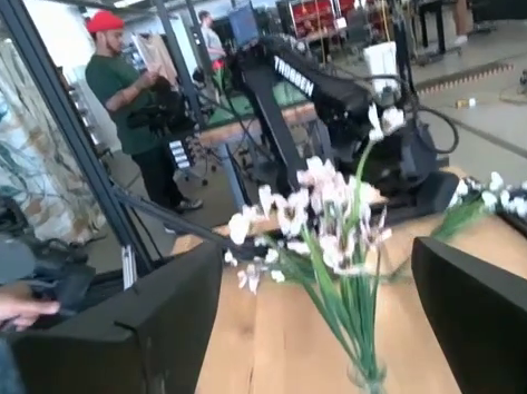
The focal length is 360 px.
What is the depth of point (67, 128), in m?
0.664
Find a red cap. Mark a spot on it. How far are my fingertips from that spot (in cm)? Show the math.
Where the fingertips would meet: pixel (317, 253), depth ≈ 10.9 cm
Red cap: pixel (106, 21), depth ≈ 253.0 cm
Forward = object depth - fingertip depth = 253.0 - 10.9 = 242.1 cm
Right of the fingertips ≈ -125.3 cm
Down from the fingertips ≈ -122.3 cm
Straight-line distance = sqrt(forward^2 + right^2 + down^2) = sqrt(242.1^2 + (-125.3)^2 + (-122.3)^2) = 298.8 cm
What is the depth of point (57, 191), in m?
3.198
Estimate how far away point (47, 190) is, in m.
3.093
